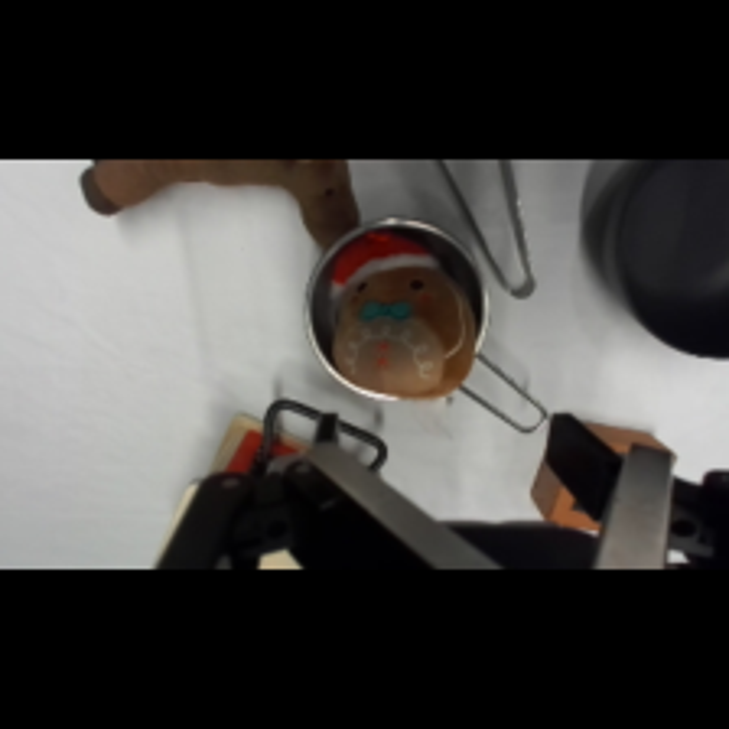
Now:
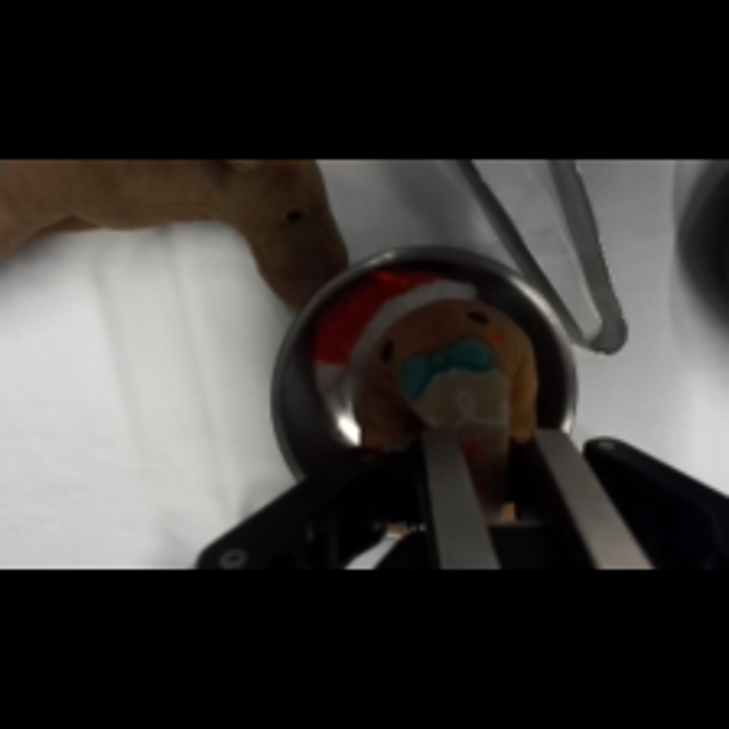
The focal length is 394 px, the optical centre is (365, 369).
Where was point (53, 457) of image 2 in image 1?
[159, 331]
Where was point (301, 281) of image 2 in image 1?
[329, 232]
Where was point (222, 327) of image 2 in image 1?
[275, 255]
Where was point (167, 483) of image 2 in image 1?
[230, 356]
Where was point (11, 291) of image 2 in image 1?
[141, 218]
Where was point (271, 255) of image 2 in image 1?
[313, 214]
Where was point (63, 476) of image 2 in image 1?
[164, 345]
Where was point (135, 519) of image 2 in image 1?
[208, 377]
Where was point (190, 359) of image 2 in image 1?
[252, 275]
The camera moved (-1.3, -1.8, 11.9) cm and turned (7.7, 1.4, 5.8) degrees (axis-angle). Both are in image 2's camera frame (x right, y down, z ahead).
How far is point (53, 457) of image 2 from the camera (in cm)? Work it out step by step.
In image 1: (159, 331)
Lens distortion: small
With the camera's turn undone = (159, 331) rotated by (-7.7, -1.4, -5.8) degrees = (147, 406)
Disparity in x = 147 - 53 = 94 px
Pixels from centre = 147 - 365 = -218 px
Depth = (focal length * move right - pixels from centre * move ahead) / disparity = (394 * (-1.3) - (-218) * 11.9) / 94 = (-512.2 - (-2594.2)) / 94 = 2082 / 94 = 22.1 cm
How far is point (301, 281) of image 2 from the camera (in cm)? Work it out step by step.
In image 1: (329, 232)
Lens distortion: small
With the camera's turn undone = (329, 232) rotated by (-7.7, -1.4, -5.8) degrees = (310, 293)
Disparity in y = 293 - 281 = 12 px
Pixels from centre = 293 - 369 = -76 px
Depth = (focal length * move down - pixels from centre * move ahead) / disparity = (394 * (-1.8) - (-76) * 11.9) / 12 = (-709.2 - (-904.4)) / 12 = 195.2 / 12 = 16.3 cm
